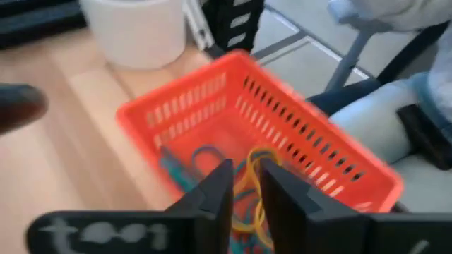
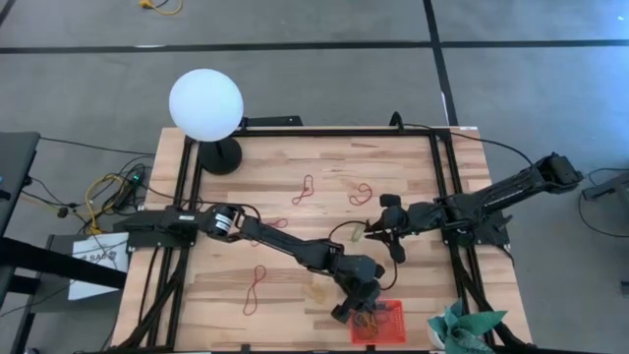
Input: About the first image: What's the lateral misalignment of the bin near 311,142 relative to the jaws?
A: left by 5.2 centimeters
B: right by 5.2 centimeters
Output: B
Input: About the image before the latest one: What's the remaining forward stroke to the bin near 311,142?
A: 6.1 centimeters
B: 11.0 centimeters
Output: A
